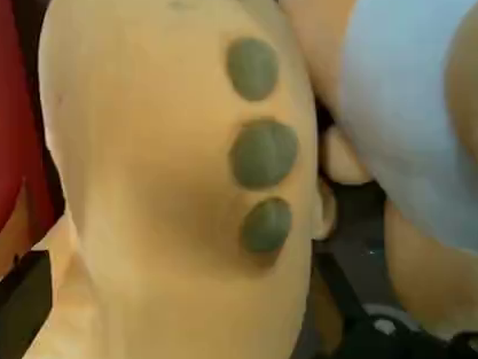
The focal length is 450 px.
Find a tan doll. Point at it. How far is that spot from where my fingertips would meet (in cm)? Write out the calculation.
Where the fingertips would meet: pixel (183, 259), depth ~ 15.6 cm
Tan doll: pixel (178, 106), depth ~ 13.6 cm
Forward = object depth - fingertip depth = 13.6 - 15.6 = -2.0 cm
Right of the fingertips ~ -0.1 cm
Down from the fingertips ~ -5.3 cm
Total distance = sqrt(forward**2 + right**2 + down**2) = sqrt((-2.0)**2 + (-0.1)**2 + (-5.3)**2) = 5.7 cm
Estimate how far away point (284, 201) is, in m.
0.14
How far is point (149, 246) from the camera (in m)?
0.14
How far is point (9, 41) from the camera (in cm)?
22.1
